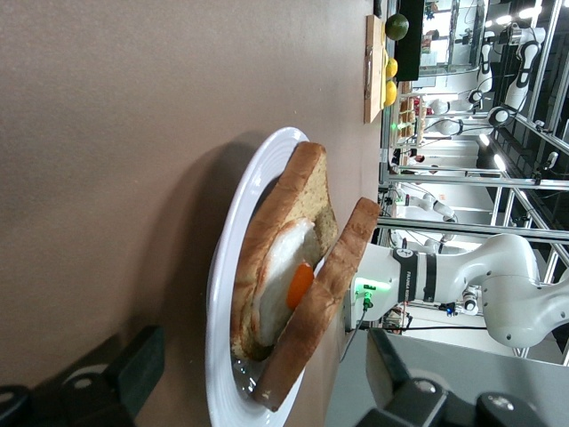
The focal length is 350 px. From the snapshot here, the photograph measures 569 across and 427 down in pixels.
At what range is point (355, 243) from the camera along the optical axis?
228mm

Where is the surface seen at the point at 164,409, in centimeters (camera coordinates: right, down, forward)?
(-6.3, 9.9, 17.7)

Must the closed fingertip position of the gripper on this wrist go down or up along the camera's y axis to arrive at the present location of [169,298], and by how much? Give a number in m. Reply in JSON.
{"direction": "up", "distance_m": 0.021}

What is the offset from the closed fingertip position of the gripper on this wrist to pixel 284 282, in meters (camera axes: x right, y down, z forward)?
(0.008, -0.020, 0.061)

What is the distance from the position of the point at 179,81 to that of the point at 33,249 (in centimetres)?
10.2

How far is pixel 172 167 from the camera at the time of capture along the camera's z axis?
169 millimetres

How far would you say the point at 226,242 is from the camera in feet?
0.500

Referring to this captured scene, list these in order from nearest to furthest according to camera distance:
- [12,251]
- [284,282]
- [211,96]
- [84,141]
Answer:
[12,251], [84,141], [211,96], [284,282]

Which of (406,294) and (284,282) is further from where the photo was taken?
(406,294)

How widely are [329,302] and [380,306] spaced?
2.161 ft

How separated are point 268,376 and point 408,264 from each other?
646mm

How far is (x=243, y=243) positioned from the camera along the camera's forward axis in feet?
0.679

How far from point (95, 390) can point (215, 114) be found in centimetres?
15.1

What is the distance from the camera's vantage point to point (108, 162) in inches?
5.19

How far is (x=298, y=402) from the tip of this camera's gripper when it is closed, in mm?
329

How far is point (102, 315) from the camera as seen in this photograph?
0.442 ft

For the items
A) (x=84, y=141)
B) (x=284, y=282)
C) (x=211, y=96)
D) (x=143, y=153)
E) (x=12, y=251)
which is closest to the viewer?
(x=12, y=251)

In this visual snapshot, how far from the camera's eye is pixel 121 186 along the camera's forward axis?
5.48 inches

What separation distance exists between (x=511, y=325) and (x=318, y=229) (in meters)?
0.592

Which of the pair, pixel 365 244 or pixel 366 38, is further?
pixel 366 38

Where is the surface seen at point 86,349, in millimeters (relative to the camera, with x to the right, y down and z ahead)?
(-76, 50, 129)

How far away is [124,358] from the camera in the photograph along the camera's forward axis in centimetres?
12.3

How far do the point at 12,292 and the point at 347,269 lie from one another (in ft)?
0.529

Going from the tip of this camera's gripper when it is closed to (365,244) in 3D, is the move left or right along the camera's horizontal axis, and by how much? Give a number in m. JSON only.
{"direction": "right", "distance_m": 0.063}

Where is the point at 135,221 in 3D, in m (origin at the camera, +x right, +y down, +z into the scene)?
(-0.065, 0.002, 0.148)

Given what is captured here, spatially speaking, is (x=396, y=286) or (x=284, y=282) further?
(x=396, y=286)

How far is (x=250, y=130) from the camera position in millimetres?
250
